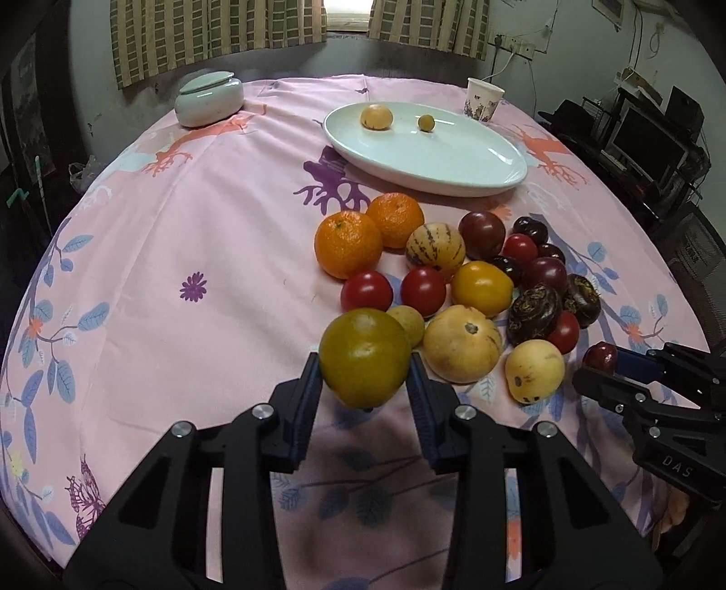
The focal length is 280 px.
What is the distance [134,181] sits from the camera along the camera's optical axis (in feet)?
0.878

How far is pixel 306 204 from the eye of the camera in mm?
244

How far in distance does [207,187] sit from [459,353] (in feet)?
0.941

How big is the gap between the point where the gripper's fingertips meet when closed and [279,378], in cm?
5.2

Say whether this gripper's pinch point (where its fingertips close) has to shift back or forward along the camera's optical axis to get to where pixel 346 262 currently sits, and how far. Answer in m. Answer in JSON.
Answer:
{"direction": "forward", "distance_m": 0.044}

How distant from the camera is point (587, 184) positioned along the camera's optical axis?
1.063ft

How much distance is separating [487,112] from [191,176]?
19.36 inches

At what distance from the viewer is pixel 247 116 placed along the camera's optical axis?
38.7 cm

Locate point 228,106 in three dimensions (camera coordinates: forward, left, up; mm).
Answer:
(379, 241, 324)

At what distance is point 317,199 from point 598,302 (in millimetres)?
265

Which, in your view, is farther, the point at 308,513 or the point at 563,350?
the point at 563,350

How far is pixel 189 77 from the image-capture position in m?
0.742

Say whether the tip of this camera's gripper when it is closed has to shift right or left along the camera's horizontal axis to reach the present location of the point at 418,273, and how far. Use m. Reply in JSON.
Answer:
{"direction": "right", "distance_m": 0.035}

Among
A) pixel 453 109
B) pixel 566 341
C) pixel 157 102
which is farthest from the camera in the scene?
pixel 157 102

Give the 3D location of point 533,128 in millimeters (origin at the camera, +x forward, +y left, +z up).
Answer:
(441, -363, 338)

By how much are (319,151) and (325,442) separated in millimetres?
299

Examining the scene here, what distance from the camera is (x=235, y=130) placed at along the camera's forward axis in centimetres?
35.2

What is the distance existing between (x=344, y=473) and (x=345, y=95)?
57.8cm

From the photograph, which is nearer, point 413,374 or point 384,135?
point 413,374

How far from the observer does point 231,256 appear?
0.200m

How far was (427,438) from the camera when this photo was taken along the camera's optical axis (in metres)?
0.076

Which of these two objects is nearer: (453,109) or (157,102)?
(453,109)

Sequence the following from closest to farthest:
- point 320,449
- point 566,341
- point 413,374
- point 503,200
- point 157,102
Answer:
point 413,374 → point 320,449 → point 566,341 → point 503,200 → point 157,102

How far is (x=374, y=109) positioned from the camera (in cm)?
32.6

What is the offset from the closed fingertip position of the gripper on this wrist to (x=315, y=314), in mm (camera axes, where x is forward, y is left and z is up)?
(44, 30, 18)

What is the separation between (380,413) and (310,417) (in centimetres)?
6.2

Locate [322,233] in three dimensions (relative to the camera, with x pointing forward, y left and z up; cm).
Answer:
(17.7, 2.6, 3.5)
